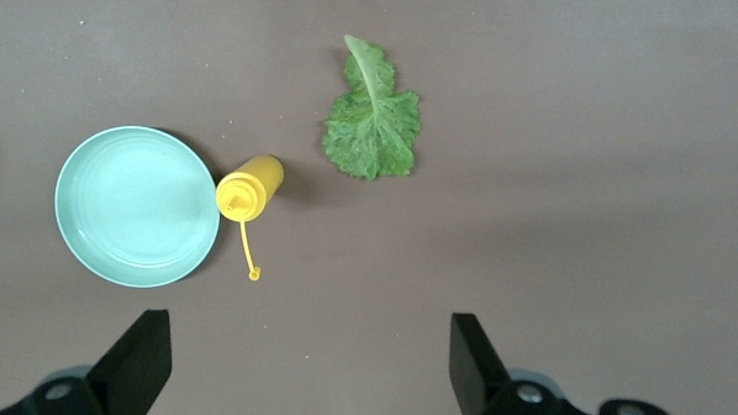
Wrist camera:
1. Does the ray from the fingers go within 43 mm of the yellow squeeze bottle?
No
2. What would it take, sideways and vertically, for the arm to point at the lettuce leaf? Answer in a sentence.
Adjust 48 mm to the right and 45 mm up.
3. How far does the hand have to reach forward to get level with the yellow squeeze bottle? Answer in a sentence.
I'd say 269 mm.
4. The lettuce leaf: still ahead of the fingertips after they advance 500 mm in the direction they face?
No
